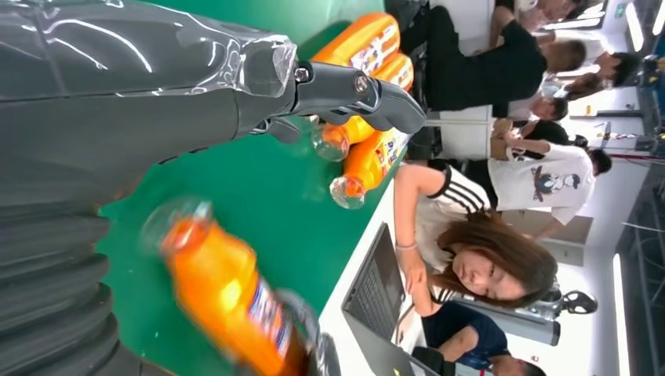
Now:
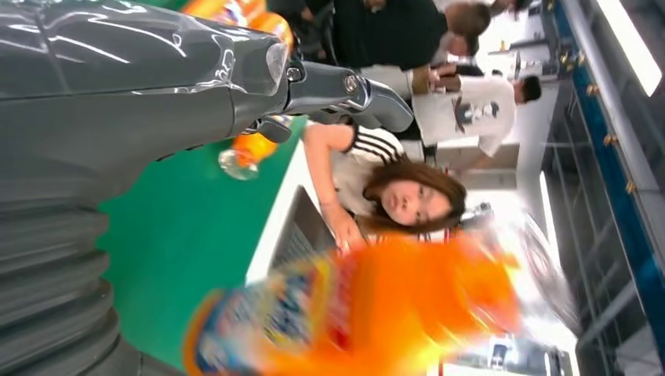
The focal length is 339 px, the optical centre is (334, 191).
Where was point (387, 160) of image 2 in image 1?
[472, 213]
